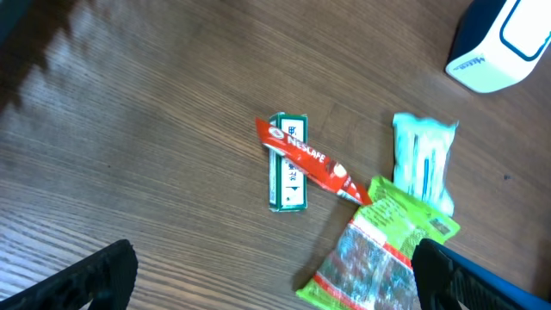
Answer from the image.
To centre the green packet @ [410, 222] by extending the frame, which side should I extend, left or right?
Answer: right
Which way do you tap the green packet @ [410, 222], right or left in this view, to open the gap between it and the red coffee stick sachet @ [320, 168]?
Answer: right
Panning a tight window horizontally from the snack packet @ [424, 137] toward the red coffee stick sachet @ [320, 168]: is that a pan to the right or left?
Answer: left
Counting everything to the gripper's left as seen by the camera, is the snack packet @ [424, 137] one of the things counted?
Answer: no
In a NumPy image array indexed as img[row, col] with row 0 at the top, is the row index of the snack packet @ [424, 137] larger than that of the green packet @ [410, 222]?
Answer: no
